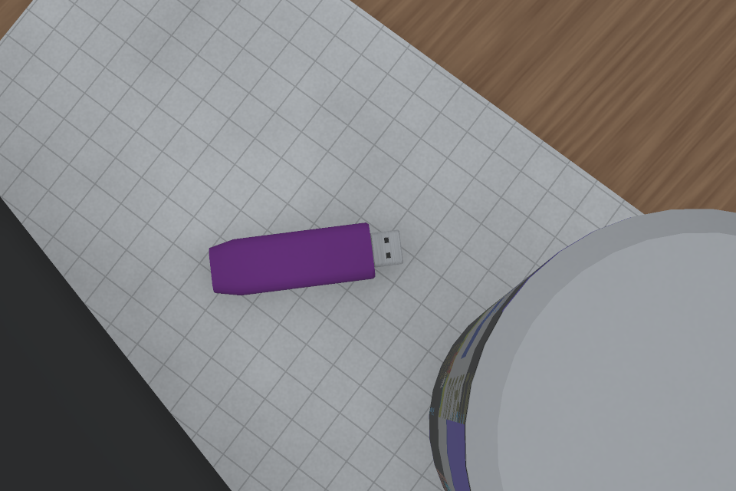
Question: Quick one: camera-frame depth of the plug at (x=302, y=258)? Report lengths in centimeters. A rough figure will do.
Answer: 28 cm

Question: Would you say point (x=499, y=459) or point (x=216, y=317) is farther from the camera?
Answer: point (x=216, y=317)

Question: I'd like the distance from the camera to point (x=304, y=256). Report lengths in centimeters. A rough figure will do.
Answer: 28 cm

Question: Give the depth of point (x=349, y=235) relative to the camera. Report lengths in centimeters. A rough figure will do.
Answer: 28 cm

